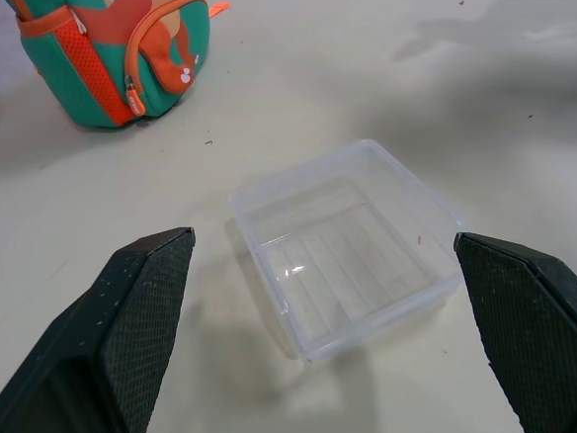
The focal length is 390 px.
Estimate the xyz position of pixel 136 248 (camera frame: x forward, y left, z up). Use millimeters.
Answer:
(81, 31, -7)

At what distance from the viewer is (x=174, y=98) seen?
1.272 feet

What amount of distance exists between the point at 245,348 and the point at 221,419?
37mm

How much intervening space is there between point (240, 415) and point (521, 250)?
5.81 inches

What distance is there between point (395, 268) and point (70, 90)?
311 millimetres

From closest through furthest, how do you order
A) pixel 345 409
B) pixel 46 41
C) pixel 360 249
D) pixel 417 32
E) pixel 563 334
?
pixel 563 334, pixel 345 409, pixel 360 249, pixel 46 41, pixel 417 32

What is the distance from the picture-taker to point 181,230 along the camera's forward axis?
0.319 feet

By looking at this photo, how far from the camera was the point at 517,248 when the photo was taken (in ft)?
0.271

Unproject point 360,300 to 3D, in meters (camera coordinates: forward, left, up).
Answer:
(0.210, -0.039, -0.045)

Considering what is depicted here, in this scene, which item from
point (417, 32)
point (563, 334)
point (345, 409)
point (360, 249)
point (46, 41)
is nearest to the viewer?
point (563, 334)

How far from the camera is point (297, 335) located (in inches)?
7.93

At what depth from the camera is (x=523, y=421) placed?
0.238 ft

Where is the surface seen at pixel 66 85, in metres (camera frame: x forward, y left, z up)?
(0.338, 0.191, 0.113)

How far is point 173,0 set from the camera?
0.353 metres

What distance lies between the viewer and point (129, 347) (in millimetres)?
66

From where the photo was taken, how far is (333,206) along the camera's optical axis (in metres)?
0.270

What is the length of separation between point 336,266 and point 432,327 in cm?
6.5

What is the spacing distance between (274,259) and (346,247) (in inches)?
1.79

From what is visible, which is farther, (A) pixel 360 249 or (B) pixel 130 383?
(A) pixel 360 249

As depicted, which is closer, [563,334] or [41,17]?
[563,334]

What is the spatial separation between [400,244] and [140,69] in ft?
0.899

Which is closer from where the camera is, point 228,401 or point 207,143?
point 228,401

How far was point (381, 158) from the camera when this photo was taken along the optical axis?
29.1 cm
